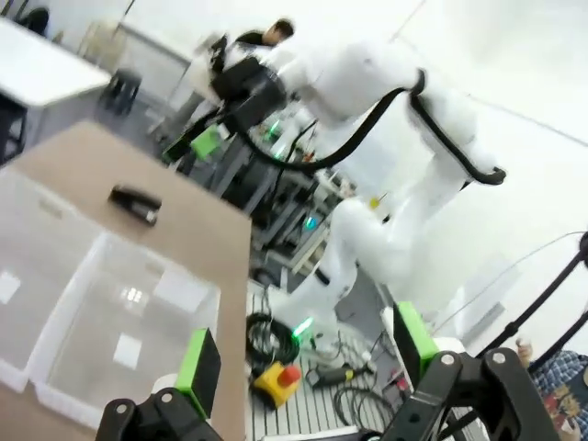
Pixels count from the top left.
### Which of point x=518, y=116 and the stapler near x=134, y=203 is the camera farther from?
point x=518, y=116

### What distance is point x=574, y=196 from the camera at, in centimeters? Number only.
211.3

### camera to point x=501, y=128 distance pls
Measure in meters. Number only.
3.156

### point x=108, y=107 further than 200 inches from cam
Nope

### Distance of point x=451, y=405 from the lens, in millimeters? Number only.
90

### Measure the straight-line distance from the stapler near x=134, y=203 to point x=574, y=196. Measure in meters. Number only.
3.082

